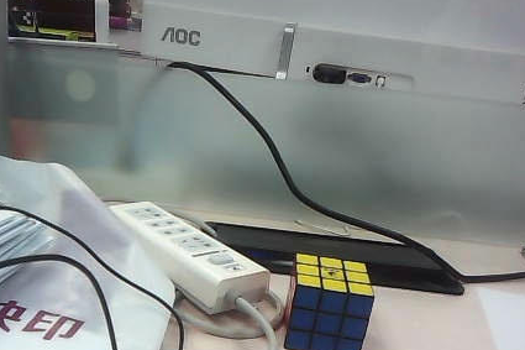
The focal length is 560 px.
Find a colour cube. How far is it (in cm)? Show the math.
Pixel: (331, 304)
Edges: (291, 300), (371, 314)
Span in the image = √((371 - 291)² + (314 - 300)²) = 81 px
Real span ≈ 5.9 cm
Distance = focal length × real span / span in the image = 560 × 5.9 / 81 = 40.8 cm
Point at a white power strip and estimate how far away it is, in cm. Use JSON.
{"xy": [192, 254], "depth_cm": 48.2}
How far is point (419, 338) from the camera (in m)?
0.47
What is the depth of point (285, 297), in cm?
51.0
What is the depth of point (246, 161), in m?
0.67
